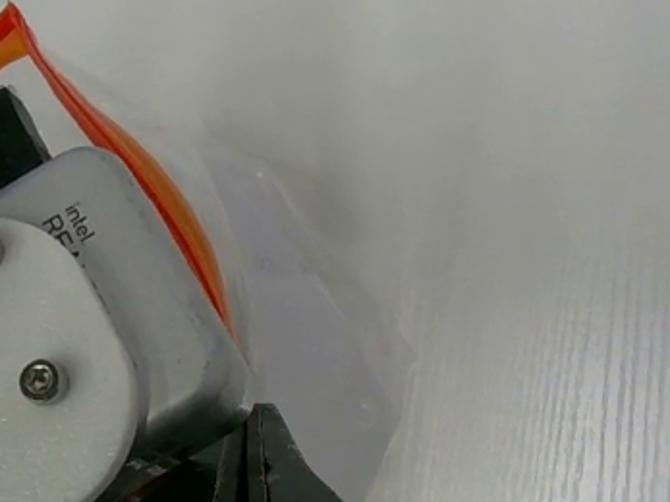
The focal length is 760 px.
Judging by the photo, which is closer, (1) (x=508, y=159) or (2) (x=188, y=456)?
(2) (x=188, y=456)

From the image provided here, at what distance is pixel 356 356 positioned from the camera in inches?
12.06

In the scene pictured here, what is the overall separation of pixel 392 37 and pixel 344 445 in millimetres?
167

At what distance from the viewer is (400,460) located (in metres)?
0.30

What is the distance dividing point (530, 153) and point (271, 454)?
0.22 meters

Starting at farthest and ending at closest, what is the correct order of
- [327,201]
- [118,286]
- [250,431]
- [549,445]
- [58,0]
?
[58,0]
[327,201]
[549,445]
[250,431]
[118,286]

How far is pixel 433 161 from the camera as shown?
1.020ft

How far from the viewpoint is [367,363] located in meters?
0.30

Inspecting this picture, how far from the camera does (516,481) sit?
11.53 inches

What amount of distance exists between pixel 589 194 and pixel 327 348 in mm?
118

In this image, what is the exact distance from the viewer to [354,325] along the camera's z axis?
308mm

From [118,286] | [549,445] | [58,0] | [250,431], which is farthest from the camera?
[58,0]

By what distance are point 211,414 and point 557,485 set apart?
0.23 meters

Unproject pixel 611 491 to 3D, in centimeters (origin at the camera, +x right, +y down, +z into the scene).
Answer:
(10.4, 9.1, 28.8)

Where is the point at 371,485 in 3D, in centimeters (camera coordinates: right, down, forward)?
(1.5, 9.4, 30.0)

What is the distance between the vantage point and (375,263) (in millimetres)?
310

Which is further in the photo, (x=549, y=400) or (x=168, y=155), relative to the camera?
(x=168, y=155)

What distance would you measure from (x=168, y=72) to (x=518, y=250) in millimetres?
165

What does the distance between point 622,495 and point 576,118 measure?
0.14 meters

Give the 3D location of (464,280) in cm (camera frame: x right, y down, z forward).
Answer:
(5.0, 1.2, 30.4)

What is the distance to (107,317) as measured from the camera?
91 millimetres

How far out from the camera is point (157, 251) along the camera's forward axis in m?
0.10

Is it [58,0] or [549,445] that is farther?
[58,0]
